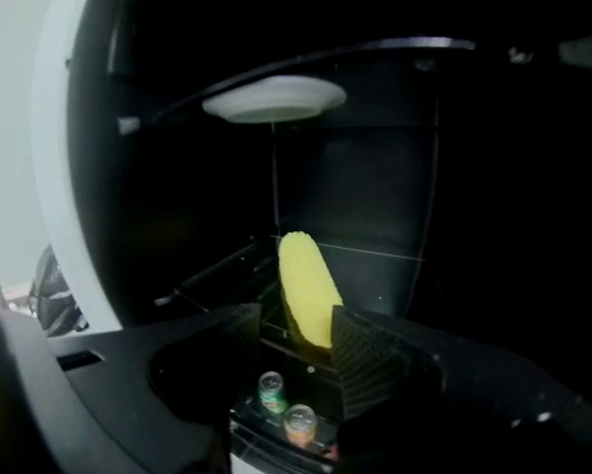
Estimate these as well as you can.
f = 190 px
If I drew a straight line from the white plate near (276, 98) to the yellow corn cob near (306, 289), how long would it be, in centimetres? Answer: 17.9 centimetres
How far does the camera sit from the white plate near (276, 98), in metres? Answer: 0.159 metres
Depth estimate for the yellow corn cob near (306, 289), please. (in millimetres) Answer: 152 millimetres
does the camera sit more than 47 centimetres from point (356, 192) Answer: no
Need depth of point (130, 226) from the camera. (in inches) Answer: 6.7 inches
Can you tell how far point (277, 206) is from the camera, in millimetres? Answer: 389 millimetres
